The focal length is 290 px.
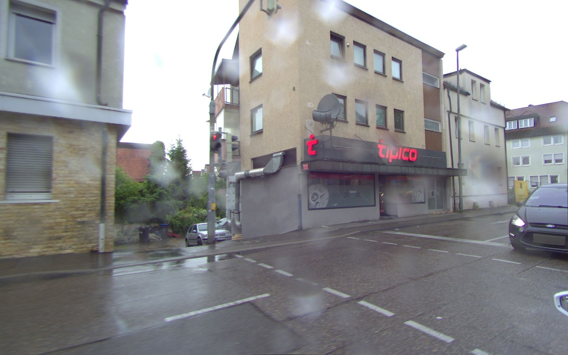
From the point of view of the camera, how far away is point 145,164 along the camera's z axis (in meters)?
40.7

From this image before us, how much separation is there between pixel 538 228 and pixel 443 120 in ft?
45.4

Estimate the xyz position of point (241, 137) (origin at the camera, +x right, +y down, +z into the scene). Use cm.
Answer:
(-238, -217, 1560)

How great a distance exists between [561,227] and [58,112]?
11.4 m

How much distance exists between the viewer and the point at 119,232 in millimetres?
21184

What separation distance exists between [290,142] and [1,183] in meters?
8.77

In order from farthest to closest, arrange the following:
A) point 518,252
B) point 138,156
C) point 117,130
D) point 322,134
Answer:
point 138,156, point 322,134, point 117,130, point 518,252

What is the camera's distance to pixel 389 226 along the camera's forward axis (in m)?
11.5

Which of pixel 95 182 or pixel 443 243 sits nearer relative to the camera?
pixel 95 182

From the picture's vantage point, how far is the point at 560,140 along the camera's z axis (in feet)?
139

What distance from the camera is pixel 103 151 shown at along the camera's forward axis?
756cm

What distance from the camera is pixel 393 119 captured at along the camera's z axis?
18.3 meters

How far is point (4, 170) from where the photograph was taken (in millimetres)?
6641

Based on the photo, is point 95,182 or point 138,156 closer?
point 95,182

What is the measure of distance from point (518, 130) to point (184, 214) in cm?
5094

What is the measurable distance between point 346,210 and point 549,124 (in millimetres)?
47918

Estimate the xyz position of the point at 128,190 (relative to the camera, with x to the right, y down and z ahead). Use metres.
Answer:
(-12.24, 0.84, 22.67)

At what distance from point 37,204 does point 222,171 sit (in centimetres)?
1030

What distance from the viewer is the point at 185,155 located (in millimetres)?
35934

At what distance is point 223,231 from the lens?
15.6m

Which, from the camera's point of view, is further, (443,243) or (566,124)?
(566,124)

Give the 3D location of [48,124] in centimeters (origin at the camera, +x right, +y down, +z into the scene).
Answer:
(-567, -126, 696)

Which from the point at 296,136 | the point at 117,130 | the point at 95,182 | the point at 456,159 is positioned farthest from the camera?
the point at 456,159
